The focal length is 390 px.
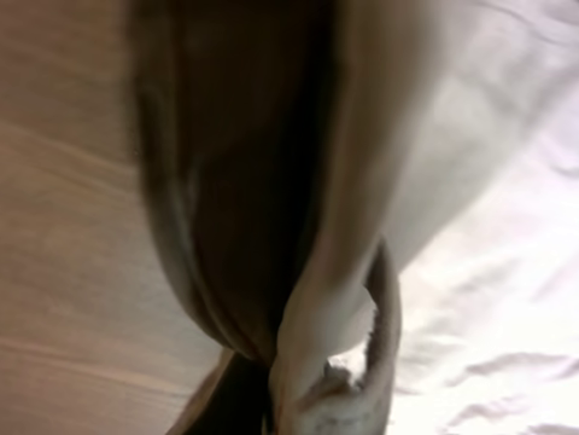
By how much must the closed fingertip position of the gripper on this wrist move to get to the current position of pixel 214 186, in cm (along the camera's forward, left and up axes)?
(13.6, 4.2, 5.2)

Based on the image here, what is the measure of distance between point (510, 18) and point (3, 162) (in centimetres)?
29.3

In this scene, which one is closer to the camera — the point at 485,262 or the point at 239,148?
the point at 239,148

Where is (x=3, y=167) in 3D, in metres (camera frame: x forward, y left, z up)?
(0.231, 0.173, 0.030)

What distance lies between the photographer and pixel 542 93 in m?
0.212

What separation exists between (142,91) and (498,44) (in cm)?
19.0

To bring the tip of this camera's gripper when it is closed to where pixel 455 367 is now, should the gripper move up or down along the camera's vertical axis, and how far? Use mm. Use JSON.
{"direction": "down", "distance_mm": 77}

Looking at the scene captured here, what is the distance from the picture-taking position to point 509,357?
287 mm

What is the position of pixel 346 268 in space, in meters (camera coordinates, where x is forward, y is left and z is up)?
(0.255, -0.037, -0.033)

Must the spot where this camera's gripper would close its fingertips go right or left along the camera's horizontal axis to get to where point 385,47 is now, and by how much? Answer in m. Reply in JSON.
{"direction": "right", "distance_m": 0.053}

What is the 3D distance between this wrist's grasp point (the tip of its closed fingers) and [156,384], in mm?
254

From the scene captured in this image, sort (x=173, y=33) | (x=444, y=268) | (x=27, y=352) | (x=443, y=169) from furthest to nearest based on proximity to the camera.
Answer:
(x=27, y=352)
(x=444, y=268)
(x=443, y=169)
(x=173, y=33)

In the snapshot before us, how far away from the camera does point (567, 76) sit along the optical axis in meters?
0.208

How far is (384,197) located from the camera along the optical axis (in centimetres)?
23.6

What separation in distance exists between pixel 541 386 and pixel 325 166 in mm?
243

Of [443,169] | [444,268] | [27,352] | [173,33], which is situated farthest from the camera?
[27,352]

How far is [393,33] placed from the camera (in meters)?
0.203

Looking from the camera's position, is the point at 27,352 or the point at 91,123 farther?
the point at 27,352

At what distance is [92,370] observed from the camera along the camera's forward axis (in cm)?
30.0

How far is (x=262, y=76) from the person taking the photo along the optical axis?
0.681 feet

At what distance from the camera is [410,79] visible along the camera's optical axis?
210 millimetres

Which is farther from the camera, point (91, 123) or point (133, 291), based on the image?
point (133, 291)

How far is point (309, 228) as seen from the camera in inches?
9.55

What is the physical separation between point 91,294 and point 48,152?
0.101 m

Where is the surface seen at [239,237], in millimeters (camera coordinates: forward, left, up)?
(243, 31, -12)

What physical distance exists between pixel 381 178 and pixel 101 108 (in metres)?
0.164

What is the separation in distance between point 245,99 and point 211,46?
32 millimetres
